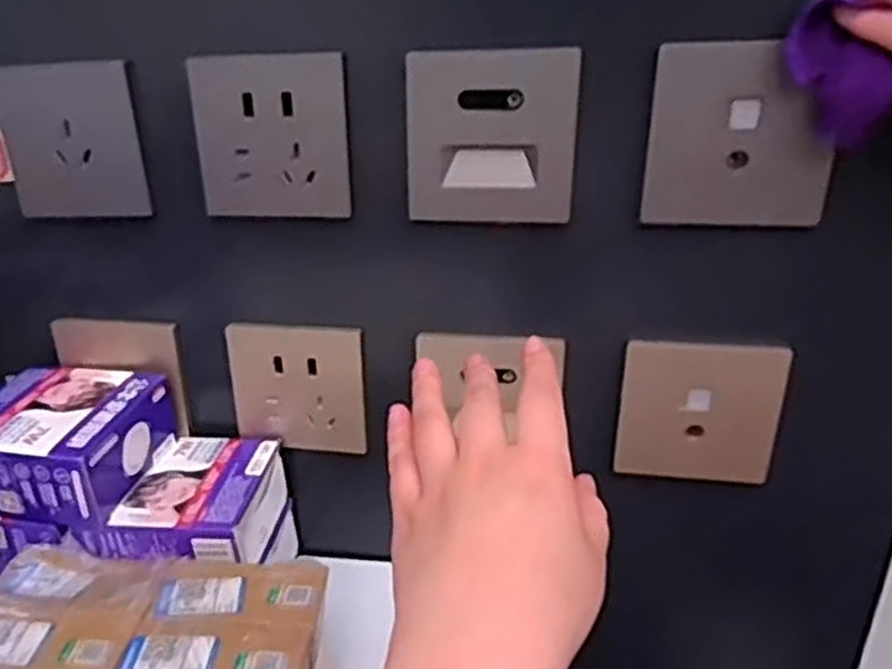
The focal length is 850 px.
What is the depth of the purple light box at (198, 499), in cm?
53.0
